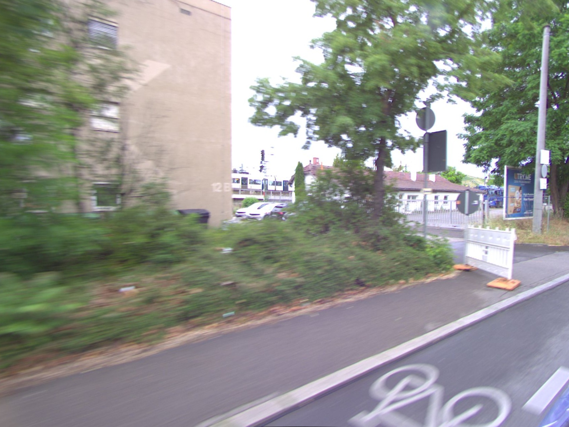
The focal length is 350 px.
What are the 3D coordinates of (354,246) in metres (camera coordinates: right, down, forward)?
(1.46, 0.66, 7.31)

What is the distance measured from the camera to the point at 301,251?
6.21m

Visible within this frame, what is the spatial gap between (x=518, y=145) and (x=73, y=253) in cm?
1952

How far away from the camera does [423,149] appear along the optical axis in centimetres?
917

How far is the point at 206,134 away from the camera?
16476 millimetres

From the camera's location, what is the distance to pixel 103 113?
653 cm

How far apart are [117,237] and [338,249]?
381 centimetres

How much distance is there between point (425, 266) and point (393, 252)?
2.64 ft

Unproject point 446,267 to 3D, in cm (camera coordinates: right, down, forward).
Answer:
(377, 120, 808)

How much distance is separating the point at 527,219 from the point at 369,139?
42.7 feet

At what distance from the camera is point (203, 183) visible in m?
16.5

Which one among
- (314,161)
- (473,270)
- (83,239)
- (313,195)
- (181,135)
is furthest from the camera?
(314,161)

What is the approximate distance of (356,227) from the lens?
9.22 metres

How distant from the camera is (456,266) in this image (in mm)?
8576

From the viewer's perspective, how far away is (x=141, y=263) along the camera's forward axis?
5357 millimetres

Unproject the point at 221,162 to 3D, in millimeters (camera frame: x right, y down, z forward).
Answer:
(-2987, -2334, 16997)

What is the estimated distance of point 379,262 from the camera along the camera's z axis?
268 inches

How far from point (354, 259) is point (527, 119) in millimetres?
17928

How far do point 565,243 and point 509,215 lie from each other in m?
3.89

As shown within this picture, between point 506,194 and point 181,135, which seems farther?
point 506,194

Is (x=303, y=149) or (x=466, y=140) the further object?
(x=466, y=140)

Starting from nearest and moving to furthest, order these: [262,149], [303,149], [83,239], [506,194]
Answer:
[83,239]
[303,149]
[506,194]
[262,149]

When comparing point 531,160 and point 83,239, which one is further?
point 531,160
